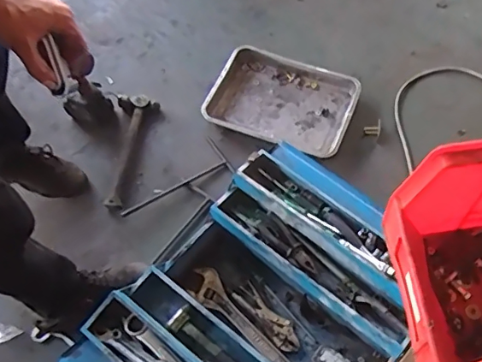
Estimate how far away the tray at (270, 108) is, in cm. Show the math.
Edges: (216, 80), (350, 123)
Physical size parallel to the image plane ~ 40.3 cm
Size in pixels = sqrt((350 - 216)**2 + (123 - 80)**2) = 141 px
Focal length ~ 500 px
Depth = focal length * physical size / size in pixels = 500 * 40.3 / 141 = 142.9 cm
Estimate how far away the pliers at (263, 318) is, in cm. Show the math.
Edges: (239, 286), (299, 350)
Physical size parallel to the image plane ~ 20.5 cm
Size in pixels = sqrt((299 - 239)**2 + (350 - 286)**2) = 88 px
Depth = focal length * physical size / size in pixels = 500 * 20.5 / 88 = 116.5 cm
